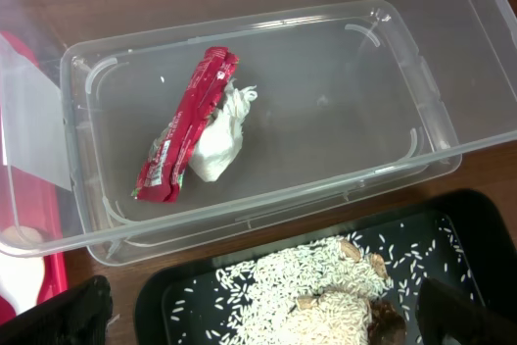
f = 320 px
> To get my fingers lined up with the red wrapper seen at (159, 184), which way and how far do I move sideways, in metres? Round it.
0.07 metres to the left.
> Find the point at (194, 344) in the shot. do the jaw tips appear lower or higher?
Higher.
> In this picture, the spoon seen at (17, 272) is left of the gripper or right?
Left.
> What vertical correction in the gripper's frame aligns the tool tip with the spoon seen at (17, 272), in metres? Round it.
0.08 metres down.
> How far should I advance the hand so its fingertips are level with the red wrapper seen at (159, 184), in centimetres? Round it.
Approximately 12 centimetres.
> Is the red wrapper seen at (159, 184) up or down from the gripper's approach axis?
Down.
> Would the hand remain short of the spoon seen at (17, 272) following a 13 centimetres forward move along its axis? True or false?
False.
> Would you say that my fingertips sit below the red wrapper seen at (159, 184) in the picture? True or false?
True.
